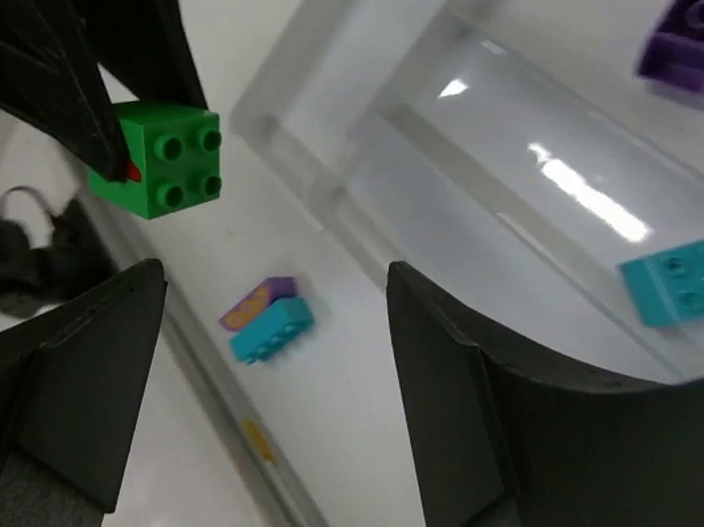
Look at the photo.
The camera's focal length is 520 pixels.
**Question:** The green lego located at column 160, row 161 doesn't move. Which way, right or left, does the translucent white tray located at column 336, row 36 need to travel in the image to reach it?
**Answer:** Left

**Question:** Given the cyan lego located at column 668, row 282 and the purple lego located at column 682, row 28, which one is farther from the end-effector's fingertips?
**Answer:** The purple lego

**Question:** Does the green lego located at column 160, row 161 have to move farther from or closer to the camera to get to the translucent white tray located at column 336, row 36?
**Answer:** Farther

